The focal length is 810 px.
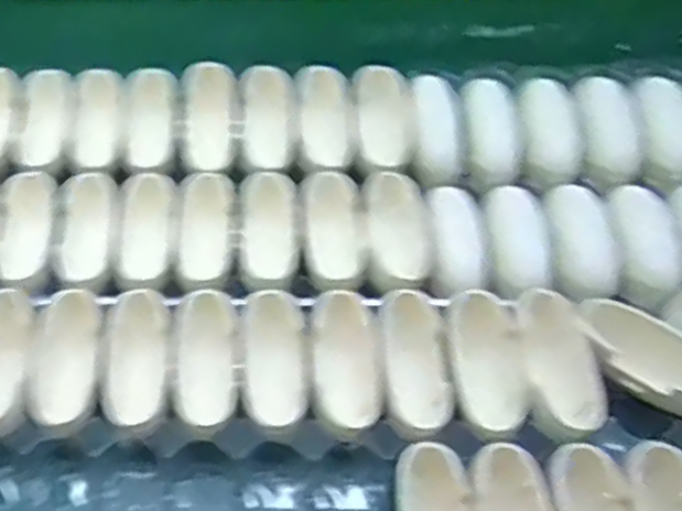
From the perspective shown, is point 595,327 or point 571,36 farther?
point 571,36

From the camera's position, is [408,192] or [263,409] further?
[408,192]

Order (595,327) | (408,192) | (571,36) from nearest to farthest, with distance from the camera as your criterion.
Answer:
(595,327), (408,192), (571,36)

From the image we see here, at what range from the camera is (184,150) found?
0.44m

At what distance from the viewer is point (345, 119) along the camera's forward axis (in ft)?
1.49

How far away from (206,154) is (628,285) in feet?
0.72

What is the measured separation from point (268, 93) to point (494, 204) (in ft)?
0.44

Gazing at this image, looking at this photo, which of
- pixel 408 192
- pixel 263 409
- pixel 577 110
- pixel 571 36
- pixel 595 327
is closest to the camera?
pixel 263 409

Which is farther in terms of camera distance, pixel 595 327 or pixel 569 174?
pixel 569 174

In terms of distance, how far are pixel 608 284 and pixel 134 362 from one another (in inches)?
8.99

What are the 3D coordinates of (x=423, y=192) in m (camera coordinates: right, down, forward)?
(0.040, -0.032, 0.436)

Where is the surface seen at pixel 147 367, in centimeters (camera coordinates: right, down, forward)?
(-8.7, 5.0, 35.3)

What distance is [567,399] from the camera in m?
0.37

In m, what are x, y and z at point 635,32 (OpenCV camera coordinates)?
(0.187, -0.145, 0.589)

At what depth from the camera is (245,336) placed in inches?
14.37

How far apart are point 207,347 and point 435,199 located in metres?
0.15

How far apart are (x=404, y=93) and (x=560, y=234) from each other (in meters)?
0.11

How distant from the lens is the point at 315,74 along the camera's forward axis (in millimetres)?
473

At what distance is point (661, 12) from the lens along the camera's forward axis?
1.915 ft

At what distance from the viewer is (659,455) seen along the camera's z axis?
1.172 feet

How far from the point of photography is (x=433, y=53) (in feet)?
2.00

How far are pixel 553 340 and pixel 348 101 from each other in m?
0.17

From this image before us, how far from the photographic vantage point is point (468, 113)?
47.6 centimetres
